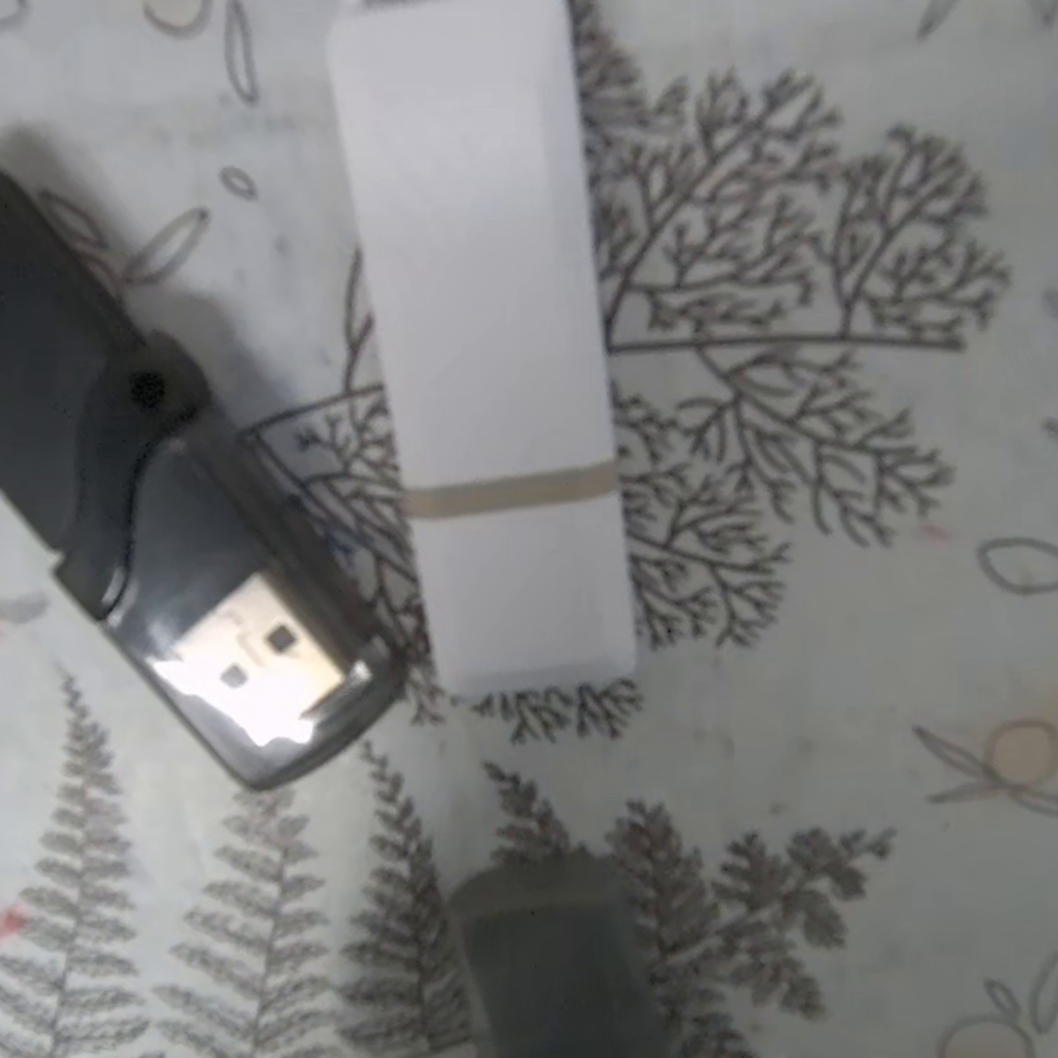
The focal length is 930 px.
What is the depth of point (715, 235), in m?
0.077
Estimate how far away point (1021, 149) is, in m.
0.074
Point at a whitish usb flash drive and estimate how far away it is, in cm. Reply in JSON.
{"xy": [453, 69], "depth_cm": 6.8}
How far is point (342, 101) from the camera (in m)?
0.069
